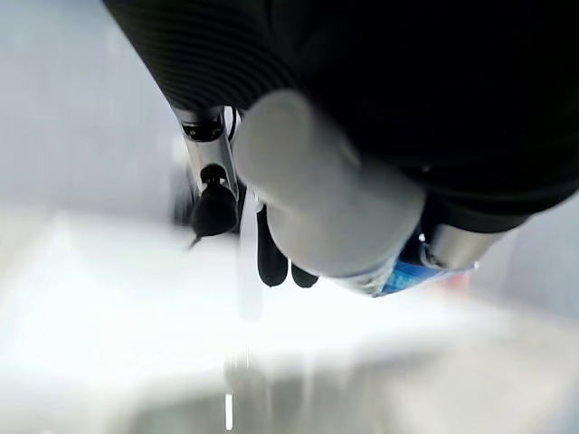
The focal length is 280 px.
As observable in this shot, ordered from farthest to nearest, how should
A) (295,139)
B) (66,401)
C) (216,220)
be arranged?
(66,401) → (216,220) → (295,139)

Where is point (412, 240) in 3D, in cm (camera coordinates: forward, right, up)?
(9.0, 3.7, -0.2)

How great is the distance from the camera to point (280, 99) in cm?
6.3

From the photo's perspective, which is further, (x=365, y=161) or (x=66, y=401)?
(x=66, y=401)

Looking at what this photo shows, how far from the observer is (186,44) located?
6.4 cm

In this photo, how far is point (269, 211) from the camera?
7.9 centimetres

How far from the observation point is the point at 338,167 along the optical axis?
0.210 ft

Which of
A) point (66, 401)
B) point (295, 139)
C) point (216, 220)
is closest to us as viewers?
point (295, 139)

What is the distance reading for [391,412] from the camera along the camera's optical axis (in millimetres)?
243

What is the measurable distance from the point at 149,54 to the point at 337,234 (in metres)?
0.067

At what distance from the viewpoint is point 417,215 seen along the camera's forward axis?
7.3cm

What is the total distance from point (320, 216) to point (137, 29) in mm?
61

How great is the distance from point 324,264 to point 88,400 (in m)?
0.184

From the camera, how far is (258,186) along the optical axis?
0.068m

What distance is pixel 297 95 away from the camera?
0.061m

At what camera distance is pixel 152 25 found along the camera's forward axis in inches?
2.45

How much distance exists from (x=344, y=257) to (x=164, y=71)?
7.1cm

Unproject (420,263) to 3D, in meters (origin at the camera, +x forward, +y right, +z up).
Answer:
(0.101, 0.044, -0.011)

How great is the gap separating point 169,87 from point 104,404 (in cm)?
19.1

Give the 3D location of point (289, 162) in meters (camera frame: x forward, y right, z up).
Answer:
(0.063, -0.001, 0.016)

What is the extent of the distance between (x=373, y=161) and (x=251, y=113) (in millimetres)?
31

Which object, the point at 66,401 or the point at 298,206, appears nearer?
the point at 298,206

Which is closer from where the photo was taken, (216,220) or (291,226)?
(291,226)
